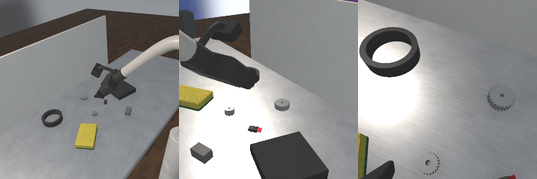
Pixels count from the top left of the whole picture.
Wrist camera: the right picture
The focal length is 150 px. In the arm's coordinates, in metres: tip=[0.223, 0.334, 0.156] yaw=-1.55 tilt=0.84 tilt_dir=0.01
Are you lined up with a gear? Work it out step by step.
Gear: at (425, 161)
Spot straight below the gripper: (460, 172)
Gap right in the image ≈ -0.044 m
Gap up in the image ≈ 0.011 m
Image right, in the arm's axes = (cos(yaw), sin(yaw)) = (cos(-1.55), sin(-1.55)) = (0.021, -1.000)
Image up, in the arm's axes = (-sin(yaw), cos(yaw)) = (1.000, 0.021)
Move = gap right × image right + gap up × image up = -0.044 × (0.021, -1.000) + 0.011 × (1.000, 0.021) = (0.010, 0.044) m
Goal = tip + move = (0.223, 0.334) + (0.010, 0.044) = (0.233, 0.378) m
Distance to move = √(0.010² + 0.044²) = 0.045 m
Lined up (within 0.02 m)? 0.045 ≥ 0.02, so no
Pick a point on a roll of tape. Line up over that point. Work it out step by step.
Roll of tape: at (385, 38)
Spot straight below the gripper: (460, 172)
Gap right in the image ≈ -0.142 m
Gap up in the image ≈ 0.227 m
Image right, in the arm's axes = (cos(yaw), sin(yaw)) = (cos(-1.55), sin(-1.55)) = (0.021, -1.000)
Image up, in the arm's axes = (-sin(yaw), cos(yaw)) = (1.000, 0.021)
Move = gap right × image right + gap up × image up = -0.142 × (0.021, -1.000) + 0.227 × (1.000, 0.021) = (0.224, 0.147) m
Goal = tip + move = (0.223, 0.334) + (0.224, 0.147) = (0.447, 0.481) m
Distance to move = √(0.224² + 0.147²) = 0.268 m
Already lined up (within 0.02 m)? 0.268 ≥ 0.02, so no
